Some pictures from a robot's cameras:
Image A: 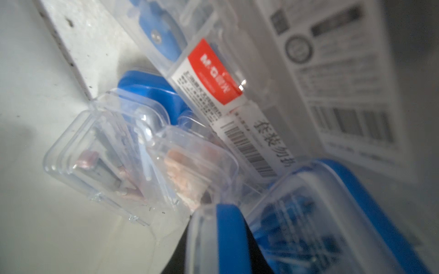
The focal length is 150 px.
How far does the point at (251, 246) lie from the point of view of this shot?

roughly 6.7 cm

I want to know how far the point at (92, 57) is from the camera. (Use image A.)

roughly 8.8 cm

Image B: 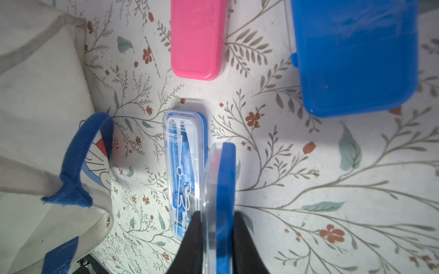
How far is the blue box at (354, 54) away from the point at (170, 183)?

roughly 19.6 cm

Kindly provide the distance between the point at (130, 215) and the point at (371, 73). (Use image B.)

roughly 36.3 cm

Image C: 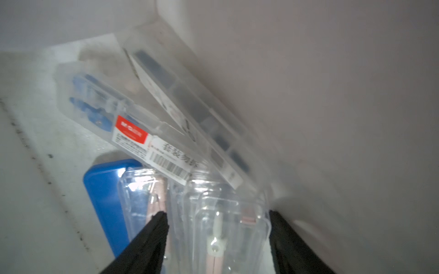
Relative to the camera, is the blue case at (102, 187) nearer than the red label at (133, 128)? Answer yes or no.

no

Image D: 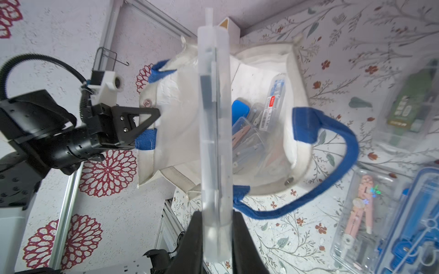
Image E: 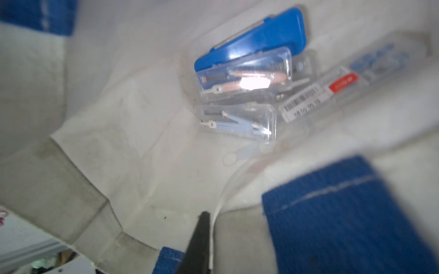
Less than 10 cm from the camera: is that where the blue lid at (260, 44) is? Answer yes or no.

no

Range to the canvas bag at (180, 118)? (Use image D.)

roughly 30.2 cm

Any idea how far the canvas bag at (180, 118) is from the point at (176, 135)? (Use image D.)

roughly 3.2 cm

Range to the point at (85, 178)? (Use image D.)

roughly 58.3 cm

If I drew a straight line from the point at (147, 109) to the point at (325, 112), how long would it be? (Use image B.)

roughly 19.1 cm

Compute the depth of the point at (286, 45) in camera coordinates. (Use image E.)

roughly 17.6 cm

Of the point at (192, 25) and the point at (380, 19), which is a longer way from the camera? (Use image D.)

the point at (192, 25)

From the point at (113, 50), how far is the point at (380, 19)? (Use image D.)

roughly 72.0 cm

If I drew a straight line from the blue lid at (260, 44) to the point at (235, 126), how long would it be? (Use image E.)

roughly 10.7 cm

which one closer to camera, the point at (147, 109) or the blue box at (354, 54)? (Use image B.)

the blue box at (354, 54)

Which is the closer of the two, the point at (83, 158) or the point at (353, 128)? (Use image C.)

the point at (353, 128)

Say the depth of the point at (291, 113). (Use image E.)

roughly 19.1 cm

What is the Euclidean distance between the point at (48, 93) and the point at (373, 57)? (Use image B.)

roughly 29.7 cm

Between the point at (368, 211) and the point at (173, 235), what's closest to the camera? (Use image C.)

the point at (368, 211)

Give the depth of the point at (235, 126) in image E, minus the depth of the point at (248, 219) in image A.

13.5 cm

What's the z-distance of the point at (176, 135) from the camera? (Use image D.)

roughly 30.4 cm

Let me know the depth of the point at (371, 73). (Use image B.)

roughly 8.3 cm

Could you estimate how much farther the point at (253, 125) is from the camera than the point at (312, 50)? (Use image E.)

roughly 4.7 cm

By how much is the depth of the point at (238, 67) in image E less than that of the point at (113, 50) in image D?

34.7 cm

